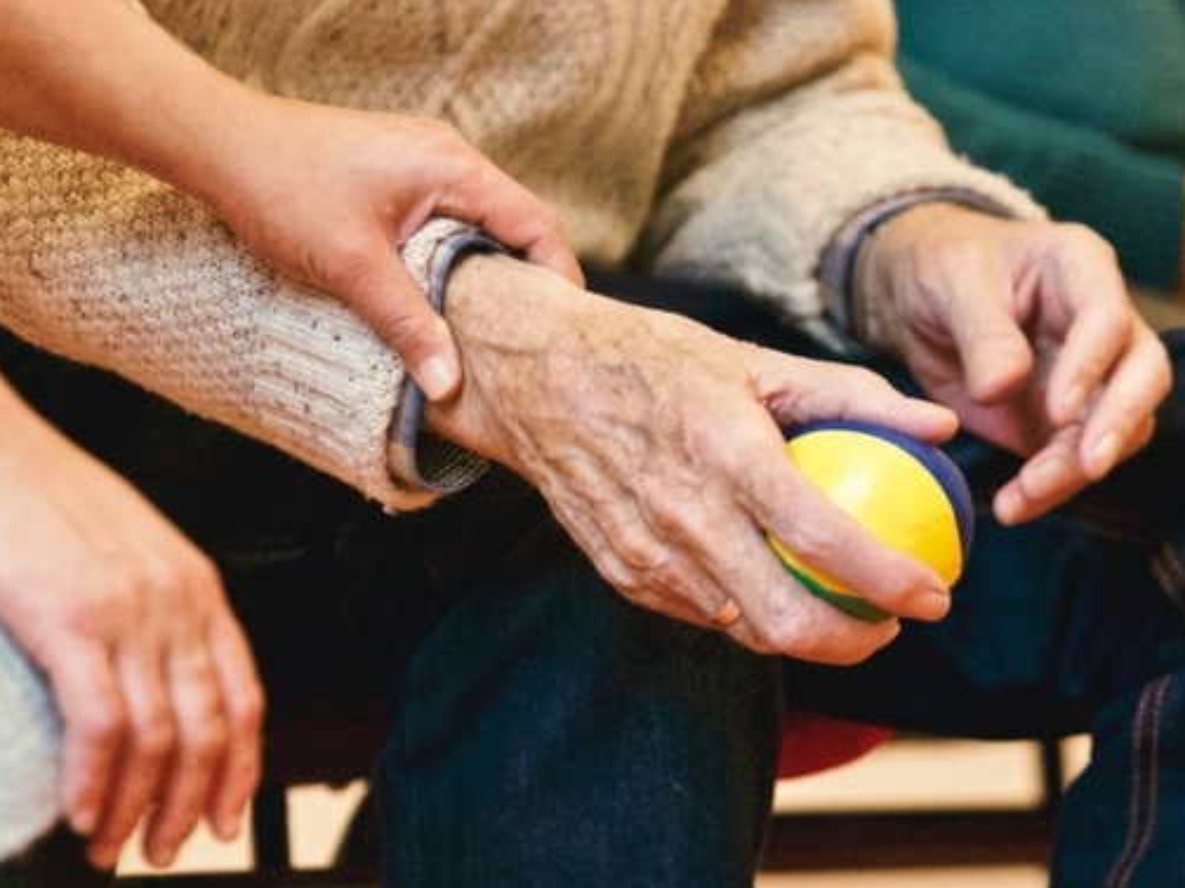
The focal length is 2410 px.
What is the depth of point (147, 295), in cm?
83.4
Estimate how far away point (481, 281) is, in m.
0.809
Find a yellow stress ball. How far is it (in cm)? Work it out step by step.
Location: (884, 500)
Edge pixels: (792, 429), (962, 564)
Size in the image = √((962 - 792)² + (564 - 429)²) = 217 px
True size ≈ 6.8 cm
Depth = focal length · true size / size in the image = 2410 · 6.8 / 217 = 75.5 cm
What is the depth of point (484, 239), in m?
0.823
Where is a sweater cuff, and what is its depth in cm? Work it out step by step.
Location: (406, 432)
Edge pixels: (422, 491), (455, 234)
Size in the image = √((455 - 422)² + (491 - 234)²) = 259 px
True size ≈ 8.8 cm
Depth = focal length · true size / size in the image = 2410 · 8.8 / 259 = 81.9 cm
